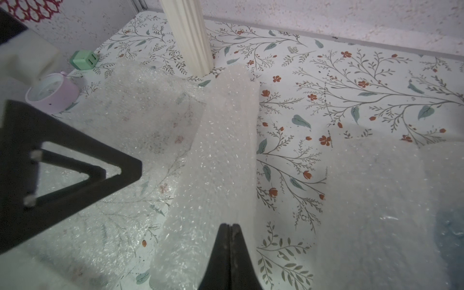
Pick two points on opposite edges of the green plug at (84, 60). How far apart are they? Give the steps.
Actual size ≈ 4.5 cm
Edges: (84, 50), (84, 69)
Size in pixels = 69 − 50 = 19 px
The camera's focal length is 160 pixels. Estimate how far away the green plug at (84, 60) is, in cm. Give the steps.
Depth = focal length × actual size ÷ size in pixels = 160 × 4.5 ÷ 19 = 37.9 cm
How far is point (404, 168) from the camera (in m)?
0.15
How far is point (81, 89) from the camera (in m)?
0.39
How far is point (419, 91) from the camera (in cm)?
26.4
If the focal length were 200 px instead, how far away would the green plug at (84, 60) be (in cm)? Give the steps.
Depth = focal length × actual size ÷ size in pixels = 200 × 4.5 ÷ 19 = 47.4 cm
